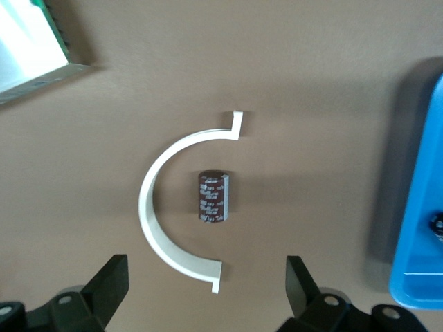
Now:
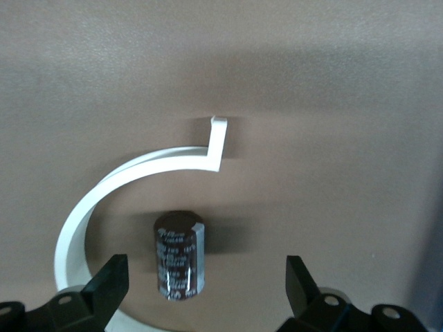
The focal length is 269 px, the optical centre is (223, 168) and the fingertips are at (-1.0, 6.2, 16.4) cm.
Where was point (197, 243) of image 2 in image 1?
[224, 185]
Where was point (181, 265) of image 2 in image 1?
[214, 198]
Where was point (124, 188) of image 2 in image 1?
[179, 155]
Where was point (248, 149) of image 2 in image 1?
[256, 130]
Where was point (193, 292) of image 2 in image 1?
[221, 219]
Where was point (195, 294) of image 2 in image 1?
[222, 220]
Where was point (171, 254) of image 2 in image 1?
[209, 191]
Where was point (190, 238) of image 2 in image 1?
[221, 181]
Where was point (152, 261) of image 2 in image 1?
[194, 203]
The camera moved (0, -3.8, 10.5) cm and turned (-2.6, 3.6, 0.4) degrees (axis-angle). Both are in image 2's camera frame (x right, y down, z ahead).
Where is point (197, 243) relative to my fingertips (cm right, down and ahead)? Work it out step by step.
Same point in image 1: (224, 185)
Lens distortion: small
Without the rotation = (224, 185) rotated by (2.6, -3.6, -0.4) degrees = (207, 173)
Shift in y = 173 - 243 = -70 px
Pixels from centre = 173 - 168 = 5 px
Depth = (focal length * move down - pixels from centre * move ahead) / shift = (269 * (-3.8) - 5 * 10.5) / (-70) = (-1022.2 - 52.5) / (-70) = -1074.7 / (-70) = 15.4 cm
Right of the camera = (x - centre x) * depth / focal length = (197 - 223) * 15.4 / 269 = -1.5 cm
Down from the camera = (y - centre y) * depth / focal length = (243 - 168) * 15.4 / 269 = 4.3 cm
Offset = (right, down, depth) - fingertips = (-1.5, 4.3, 15.4) - (-1.0, 6.2, 16.4) = (-0.5, -1.9, -1.0) cm
Is that point where the fingertips would close? no
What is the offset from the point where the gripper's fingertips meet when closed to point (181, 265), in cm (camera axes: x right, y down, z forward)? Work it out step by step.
Same point in image 1: (214, 198)
Lens distortion: small
Without the rotation = (214, 198) rotated by (2.6, -3.6, -0.4) degrees = (197, 186)
Shift in y = 186 - 265 = -79 px
Pixels from centre = 186 - 168 = 18 px
Depth = (focal length * move down - pixels from centre * move ahead) / shift = (269 * (-3.8) - 18 * 10.5) / (-79) = (-1022.2 - 189) / (-79) = -1211.2 / (-79) = 15.3 cm
Right of the camera = (x - centre x) * depth / focal length = (181 - 223) * 15.3 / 269 = -2.4 cm
Down from the camera = (y - centre y) * depth / focal length = (265 - 168) * 15.3 / 269 = 5.5 cm
Offset = (right, down, depth) - fingertips = (-2.4, 5.5, 15.3) - (-1.0, 6.2, 16.4) = (-1.4, -0.7, -1.1) cm
Is that point where the fingertips would close? yes
